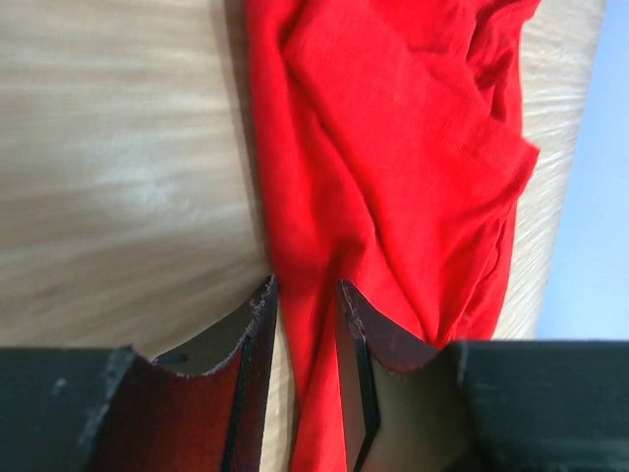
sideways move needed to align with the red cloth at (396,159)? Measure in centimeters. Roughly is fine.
The off-center distance of the red cloth at (396,159) from the gripper centerline is 4 cm right.

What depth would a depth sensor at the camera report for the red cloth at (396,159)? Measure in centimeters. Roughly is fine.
The camera sees the red cloth at (396,159) at a depth of 17 cm.

